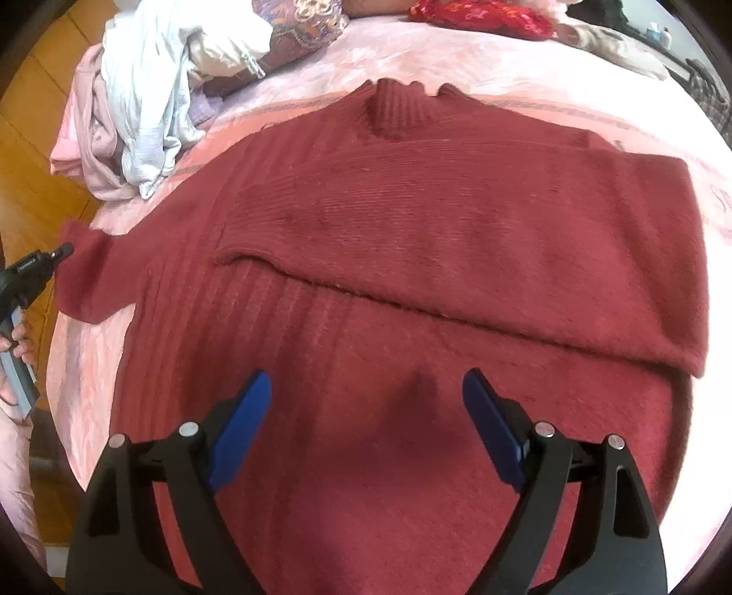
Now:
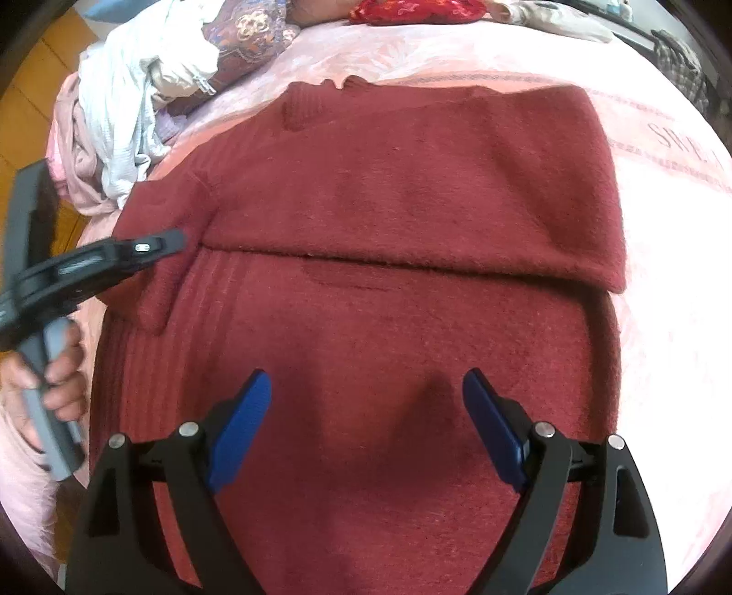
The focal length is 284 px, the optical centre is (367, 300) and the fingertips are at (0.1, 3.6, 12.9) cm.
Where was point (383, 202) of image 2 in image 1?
[528, 264]
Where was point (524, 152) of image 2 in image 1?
[644, 227]
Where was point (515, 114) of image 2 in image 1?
[636, 180]
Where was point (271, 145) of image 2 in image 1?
[363, 152]
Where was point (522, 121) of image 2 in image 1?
[641, 189]
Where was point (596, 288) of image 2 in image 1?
[685, 374]
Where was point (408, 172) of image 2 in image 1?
[548, 229]
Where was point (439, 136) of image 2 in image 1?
[571, 190]
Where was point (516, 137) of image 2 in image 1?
[638, 208]
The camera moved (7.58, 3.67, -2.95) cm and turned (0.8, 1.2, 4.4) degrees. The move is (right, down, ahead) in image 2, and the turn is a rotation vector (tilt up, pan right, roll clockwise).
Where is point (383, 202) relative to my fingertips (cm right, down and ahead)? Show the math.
Same point in image 1: (528, 264)
Lens distortion: too large to triangulate
Depth by eye ≈ 17.1 cm
Right of the camera ≈ 1.0 cm
Down from the camera ≈ -6.1 cm
Offset = (right, down, depth) - fingertips = (1.0, -6.1, 17.1) - (0.1, 3.6, 12.9) = (0.9, -9.7, 4.2) cm
Between the fingers? no
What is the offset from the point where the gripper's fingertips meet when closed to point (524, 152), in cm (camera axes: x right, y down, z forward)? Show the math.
Same point in image 1: (644, 227)
Lens distortion: too large to triangulate
Depth by eye ≈ 14.4 cm
Right of the camera ≈ 10.2 cm
Down from the camera ≈ -9.6 cm
Offset = (right, down, depth) - fingertips = (10.2, -9.6, 14.4) - (0.1, 3.6, 12.9) = (10.1, -13.2, 1.5) cm
Between the fingers? no
